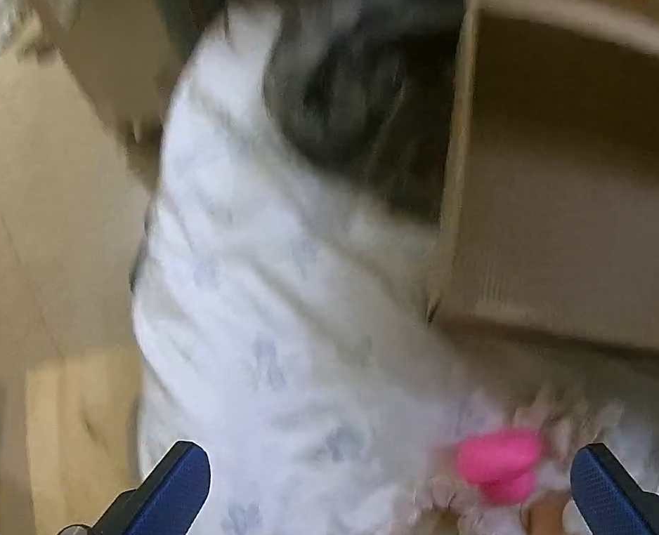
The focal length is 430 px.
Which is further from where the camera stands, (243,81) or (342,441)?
(243,81)

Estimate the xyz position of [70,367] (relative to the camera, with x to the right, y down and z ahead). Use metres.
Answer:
(-0.454, 0.155, 0.639)

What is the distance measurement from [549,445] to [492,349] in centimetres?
7.2

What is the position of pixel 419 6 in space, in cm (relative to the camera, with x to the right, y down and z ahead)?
(7.2, -24.0, 33.7)

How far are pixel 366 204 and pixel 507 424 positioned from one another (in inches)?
7.06

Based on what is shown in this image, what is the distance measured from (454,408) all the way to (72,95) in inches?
61.76

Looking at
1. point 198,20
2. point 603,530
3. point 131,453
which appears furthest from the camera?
point 131,453

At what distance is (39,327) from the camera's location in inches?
34.43

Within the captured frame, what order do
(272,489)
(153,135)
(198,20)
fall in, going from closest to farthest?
1. (272,489)
2. (198,20)
3. (153,135)

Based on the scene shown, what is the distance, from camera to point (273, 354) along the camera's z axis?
26.9cm

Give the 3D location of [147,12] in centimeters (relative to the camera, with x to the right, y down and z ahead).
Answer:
(-29.2, -39.9, 54.6)

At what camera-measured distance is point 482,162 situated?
11.61 inches

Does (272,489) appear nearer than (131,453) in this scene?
Yes

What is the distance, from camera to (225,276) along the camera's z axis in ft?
0.98

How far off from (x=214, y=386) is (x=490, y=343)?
17.7 cm

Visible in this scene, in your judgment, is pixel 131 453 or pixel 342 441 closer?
pixel 342 441

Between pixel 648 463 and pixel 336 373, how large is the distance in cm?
22.3

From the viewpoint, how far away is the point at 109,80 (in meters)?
0.78

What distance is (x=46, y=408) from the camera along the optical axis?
2.020ft

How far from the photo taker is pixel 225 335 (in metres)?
0.28

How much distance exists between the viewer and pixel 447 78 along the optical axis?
0.32 m

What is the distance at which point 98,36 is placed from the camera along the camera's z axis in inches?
24.87

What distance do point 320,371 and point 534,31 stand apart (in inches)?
9.63
